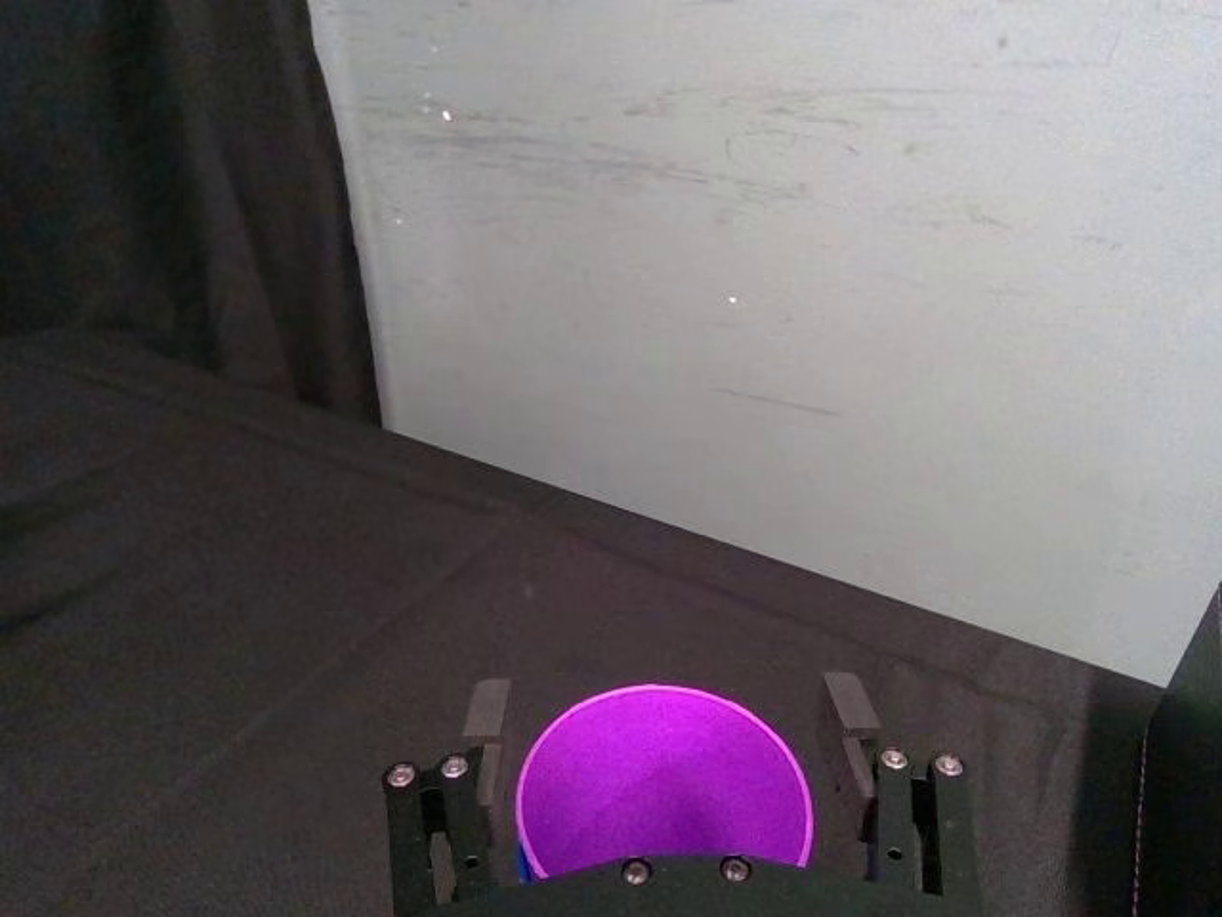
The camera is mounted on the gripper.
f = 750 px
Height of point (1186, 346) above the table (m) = 0.068
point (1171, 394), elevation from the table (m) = 0.032
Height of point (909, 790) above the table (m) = 0.135
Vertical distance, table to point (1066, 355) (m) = 0.046
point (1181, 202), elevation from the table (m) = 0.159
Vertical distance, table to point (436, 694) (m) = 0.000
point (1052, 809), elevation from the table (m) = 0.000
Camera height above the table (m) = 0.248
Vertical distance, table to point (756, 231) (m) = 0.106
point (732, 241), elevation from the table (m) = 0.095
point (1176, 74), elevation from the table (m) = 0.232
